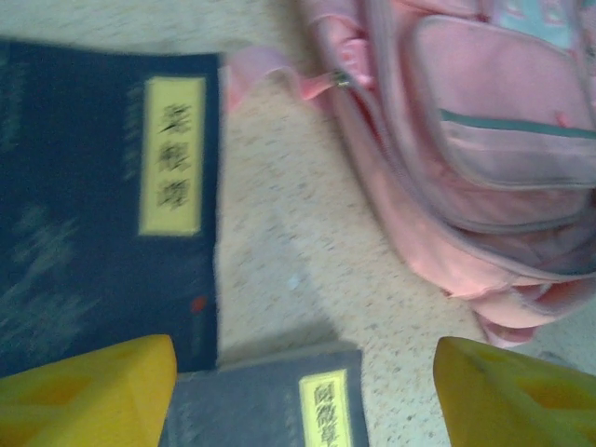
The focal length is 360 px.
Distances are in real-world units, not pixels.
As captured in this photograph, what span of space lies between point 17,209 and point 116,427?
0.17 metres

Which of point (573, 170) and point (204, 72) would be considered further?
point (573, 170)

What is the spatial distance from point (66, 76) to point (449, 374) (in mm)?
239

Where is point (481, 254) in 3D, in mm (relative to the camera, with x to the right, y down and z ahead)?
(123, 21, 242)

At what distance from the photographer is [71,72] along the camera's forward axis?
20.6cm

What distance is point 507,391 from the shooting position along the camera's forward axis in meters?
0.06

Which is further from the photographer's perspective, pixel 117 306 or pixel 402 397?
pixel 402 397

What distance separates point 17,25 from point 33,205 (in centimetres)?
11.1

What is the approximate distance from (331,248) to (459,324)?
136 mm

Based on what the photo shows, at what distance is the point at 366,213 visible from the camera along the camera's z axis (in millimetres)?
287

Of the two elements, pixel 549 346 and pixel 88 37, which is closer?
pixel 88 37

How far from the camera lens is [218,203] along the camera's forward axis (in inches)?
8.50

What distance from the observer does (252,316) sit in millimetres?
237

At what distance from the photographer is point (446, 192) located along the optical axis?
0.27 metres

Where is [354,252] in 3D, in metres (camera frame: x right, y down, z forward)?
(0.043, 0.023, 0.277)

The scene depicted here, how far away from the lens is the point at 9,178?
0.617 feet

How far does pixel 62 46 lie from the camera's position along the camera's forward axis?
208mm
